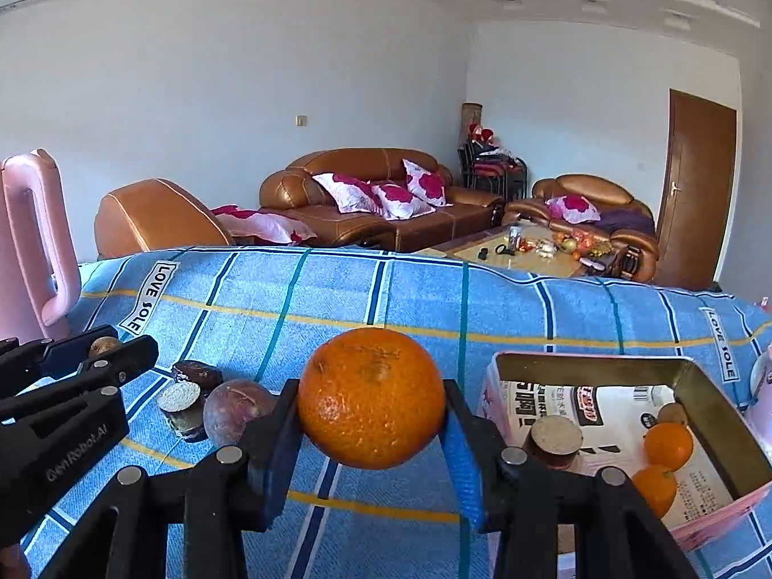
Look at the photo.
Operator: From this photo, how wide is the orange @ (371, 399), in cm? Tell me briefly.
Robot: Measured across, the orange @ (371, 399) comes to 4.4 cm.
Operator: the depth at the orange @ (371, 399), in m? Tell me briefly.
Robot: The estimated depth of the orange @ (371, 399) from the camera is 0.093 m.
